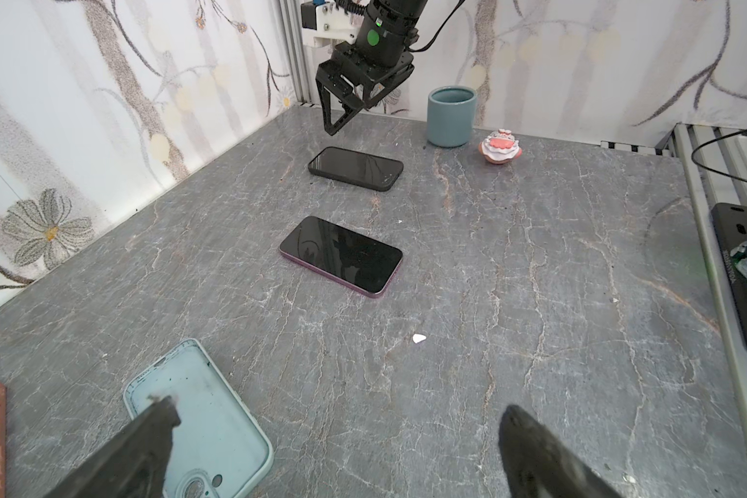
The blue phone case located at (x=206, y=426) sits 236 millimetres from the gripper's fingertips.
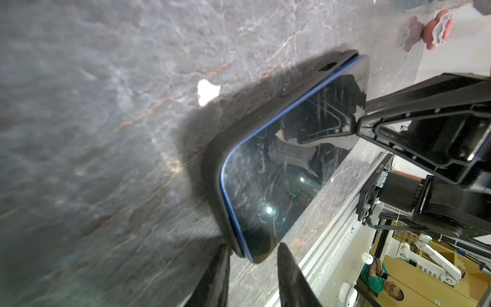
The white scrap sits 79 millimetres from the gripper's fingertips.
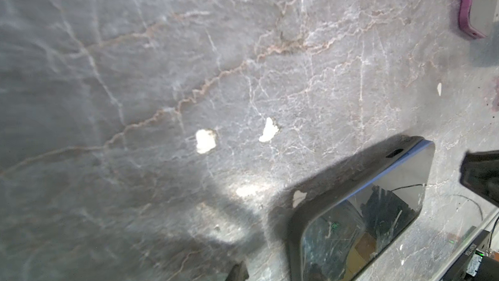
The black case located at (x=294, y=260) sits 21 millimetres from the gripper's fingertips.
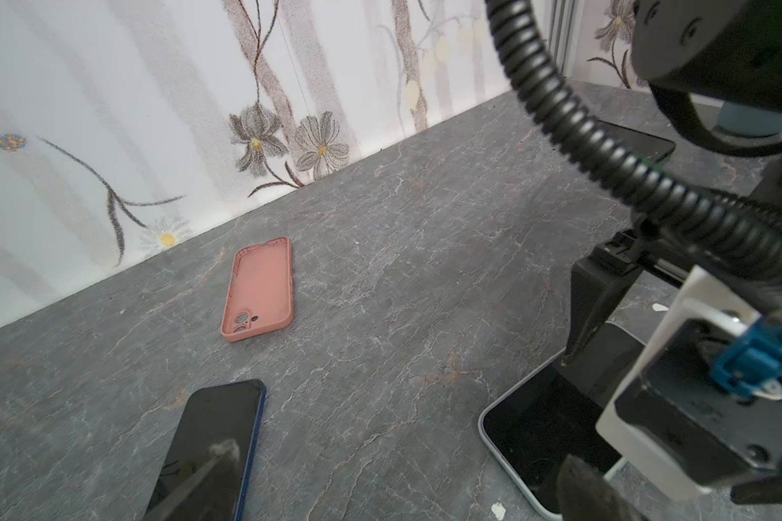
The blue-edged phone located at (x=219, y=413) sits 248 millimetres from the gripper's fingertips.
